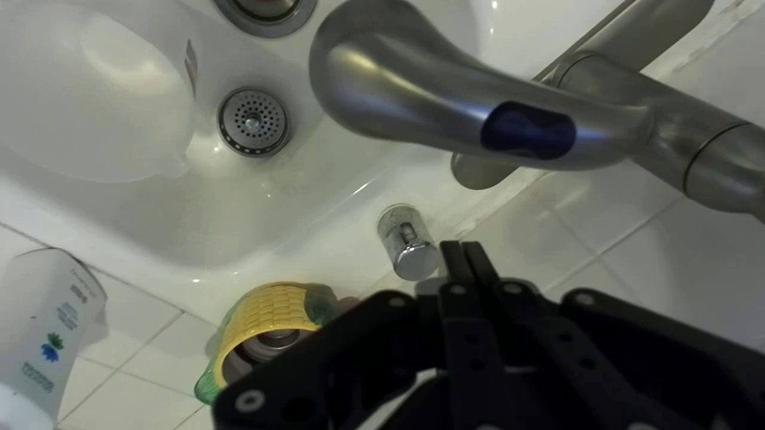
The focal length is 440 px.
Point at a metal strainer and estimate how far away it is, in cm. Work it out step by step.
Pixel: (253, 121)
Edge pixels: (218, 122), (288, 122)
Apparent span = 288 - 218 = 70 px
Real span ≈ 8.0 cm
Depth = focal length · real span / apparent span = 440 · 8.0 / 70 = 50.3 cm
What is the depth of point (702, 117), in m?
0.259
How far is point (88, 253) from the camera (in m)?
0.373
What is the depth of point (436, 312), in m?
0.123
